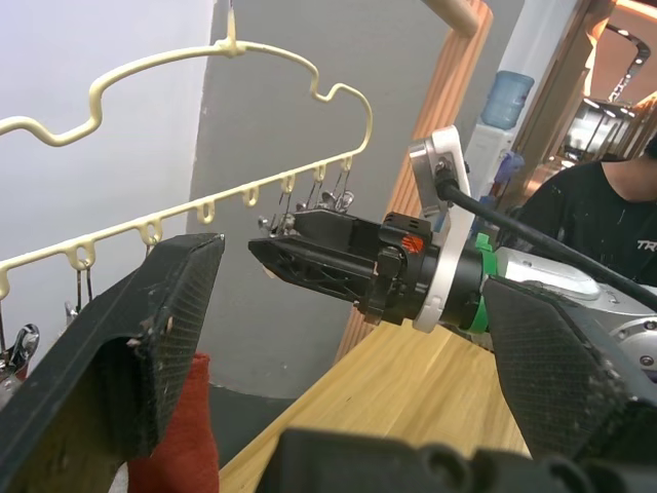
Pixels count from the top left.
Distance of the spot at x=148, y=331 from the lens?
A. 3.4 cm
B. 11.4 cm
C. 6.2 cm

C

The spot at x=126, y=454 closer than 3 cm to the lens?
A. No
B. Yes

A

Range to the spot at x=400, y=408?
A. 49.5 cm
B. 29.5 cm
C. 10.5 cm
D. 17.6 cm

A

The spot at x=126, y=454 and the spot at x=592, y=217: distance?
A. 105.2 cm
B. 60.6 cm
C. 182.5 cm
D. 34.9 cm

A

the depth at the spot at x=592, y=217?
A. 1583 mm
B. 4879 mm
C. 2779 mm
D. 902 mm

D

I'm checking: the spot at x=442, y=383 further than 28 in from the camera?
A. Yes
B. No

B

